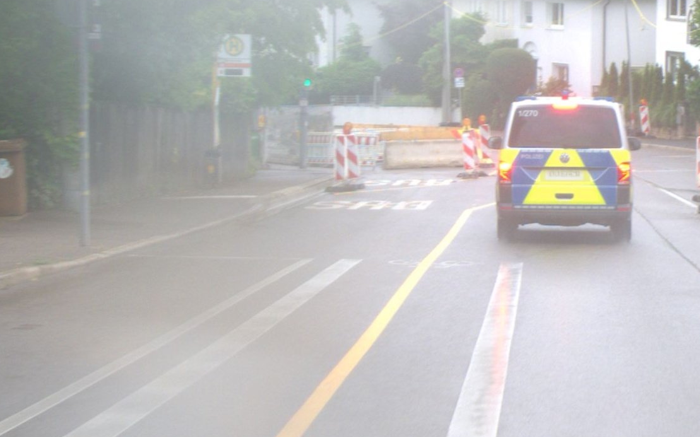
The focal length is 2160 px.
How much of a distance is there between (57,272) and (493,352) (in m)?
7.11

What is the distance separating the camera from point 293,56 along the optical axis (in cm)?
5277

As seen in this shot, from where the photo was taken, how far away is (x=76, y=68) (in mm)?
30238

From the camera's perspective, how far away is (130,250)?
25.2 m

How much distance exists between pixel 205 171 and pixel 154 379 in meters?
32.2

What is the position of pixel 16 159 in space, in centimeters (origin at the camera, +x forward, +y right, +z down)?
(3066, -469, -83)

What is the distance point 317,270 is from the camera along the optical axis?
76.4ft

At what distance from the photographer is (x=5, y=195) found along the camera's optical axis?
3175cm

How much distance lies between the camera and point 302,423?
11.3 m

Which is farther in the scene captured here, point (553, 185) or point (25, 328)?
point (553, 185)

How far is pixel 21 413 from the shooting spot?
11796mm

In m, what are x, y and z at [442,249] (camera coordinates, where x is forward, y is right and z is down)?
(27.99, 1.20, 0.40)

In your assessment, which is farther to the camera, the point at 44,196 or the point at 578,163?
the point at 44,196

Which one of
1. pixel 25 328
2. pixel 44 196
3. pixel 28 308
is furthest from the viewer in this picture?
pixel 44 196

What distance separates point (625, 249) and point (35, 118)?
9382 mm

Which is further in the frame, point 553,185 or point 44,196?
point 44,196

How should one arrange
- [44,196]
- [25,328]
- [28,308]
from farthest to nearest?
[44,196], [28,308], [25,328]

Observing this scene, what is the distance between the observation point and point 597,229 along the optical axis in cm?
2828

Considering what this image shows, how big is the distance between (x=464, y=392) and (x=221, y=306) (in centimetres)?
586

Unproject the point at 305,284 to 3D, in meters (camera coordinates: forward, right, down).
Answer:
(21.09, -0.43, 0.63)

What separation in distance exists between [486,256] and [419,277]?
372 cm

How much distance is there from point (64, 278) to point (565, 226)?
8830mm

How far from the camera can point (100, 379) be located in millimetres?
13271
